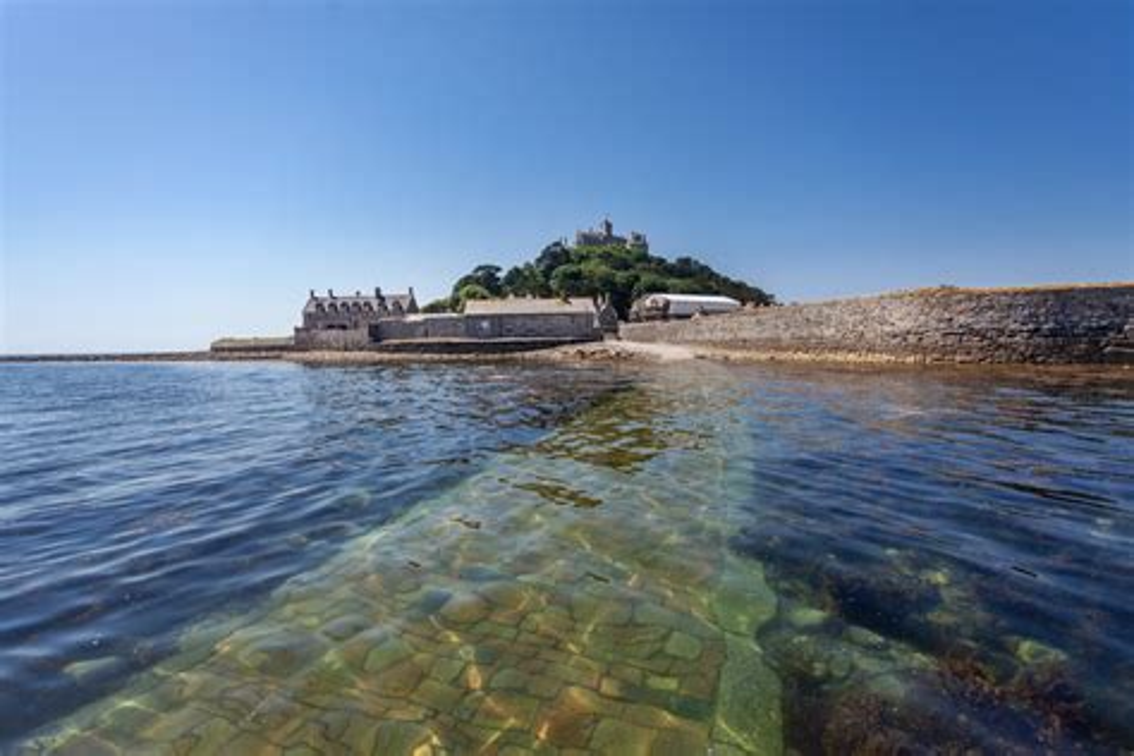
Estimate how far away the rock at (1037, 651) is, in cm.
349.0
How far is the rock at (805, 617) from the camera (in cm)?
412.9
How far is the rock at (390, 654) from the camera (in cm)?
386.7
